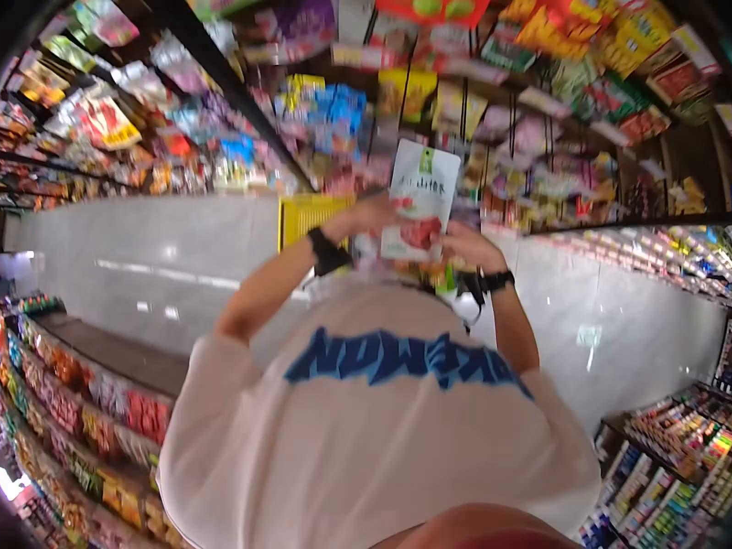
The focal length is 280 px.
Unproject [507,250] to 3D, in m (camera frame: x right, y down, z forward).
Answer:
(0.892, -0.163, 1.622)

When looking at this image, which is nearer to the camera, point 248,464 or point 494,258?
point 248,464

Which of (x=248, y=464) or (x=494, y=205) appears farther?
(x=494, y=205)

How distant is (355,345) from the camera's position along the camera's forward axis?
0.258 metres

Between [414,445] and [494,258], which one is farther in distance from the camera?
[494,258]

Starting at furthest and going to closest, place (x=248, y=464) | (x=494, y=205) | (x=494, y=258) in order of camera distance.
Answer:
(x=494, y=205)
(x=494, y=258)
(x=248, y=464)

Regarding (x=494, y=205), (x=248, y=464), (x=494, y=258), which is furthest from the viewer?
(x=494, y=205)

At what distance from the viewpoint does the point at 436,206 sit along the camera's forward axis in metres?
0.521

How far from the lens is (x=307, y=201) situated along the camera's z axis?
136.9cm

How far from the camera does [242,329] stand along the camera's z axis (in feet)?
1.191

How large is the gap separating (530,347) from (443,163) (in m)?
0.382

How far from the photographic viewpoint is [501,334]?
47.4cm

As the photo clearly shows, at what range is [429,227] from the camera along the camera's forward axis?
0.508 m

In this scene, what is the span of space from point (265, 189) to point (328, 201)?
35.4cm

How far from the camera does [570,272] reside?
158.7 centimetres

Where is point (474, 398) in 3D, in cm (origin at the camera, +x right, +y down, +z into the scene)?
(8.8, 10.1, 20.2)

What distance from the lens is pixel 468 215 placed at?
3.427 ft

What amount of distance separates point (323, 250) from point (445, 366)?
0.283 meters

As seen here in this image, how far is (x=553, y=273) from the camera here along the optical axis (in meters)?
1.633

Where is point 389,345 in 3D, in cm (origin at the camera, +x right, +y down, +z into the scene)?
(2.2, 6.7, 25.9)

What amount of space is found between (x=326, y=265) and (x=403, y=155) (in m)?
0.238

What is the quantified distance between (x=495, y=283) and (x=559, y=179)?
1.951 ft

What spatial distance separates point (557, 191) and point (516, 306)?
0.699 meters
